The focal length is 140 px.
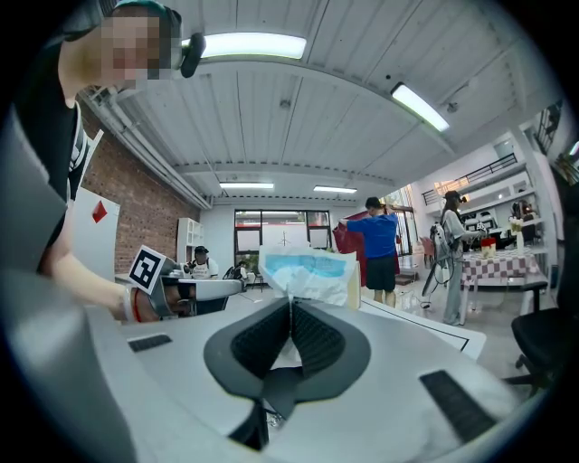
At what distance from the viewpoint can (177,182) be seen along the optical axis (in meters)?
2.401

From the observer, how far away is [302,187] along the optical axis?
4052 mm

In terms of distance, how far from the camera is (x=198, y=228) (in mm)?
3530

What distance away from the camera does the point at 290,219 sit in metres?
4.701

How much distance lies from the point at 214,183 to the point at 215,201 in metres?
1.100

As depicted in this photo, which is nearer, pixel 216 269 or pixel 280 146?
pixel 216 269

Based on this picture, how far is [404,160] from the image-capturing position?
8.059 ft

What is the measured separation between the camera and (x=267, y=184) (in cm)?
300.7

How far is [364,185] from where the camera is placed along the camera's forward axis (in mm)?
3735

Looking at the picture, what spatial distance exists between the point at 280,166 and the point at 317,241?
2.813 m

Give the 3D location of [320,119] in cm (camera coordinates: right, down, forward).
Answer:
(49.0, -163.5, 173.5)

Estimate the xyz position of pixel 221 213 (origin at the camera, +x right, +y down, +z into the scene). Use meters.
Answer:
(-2.351, -0.454, 4.461)

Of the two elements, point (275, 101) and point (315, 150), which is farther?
point (315, 150)

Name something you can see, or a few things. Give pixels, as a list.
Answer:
- packet (306, 274)

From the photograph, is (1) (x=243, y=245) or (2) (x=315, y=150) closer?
(2) (x=315, y=150)

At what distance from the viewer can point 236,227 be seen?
452.6 centimetres

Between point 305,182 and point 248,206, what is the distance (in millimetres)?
2123

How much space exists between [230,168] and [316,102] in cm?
207.9
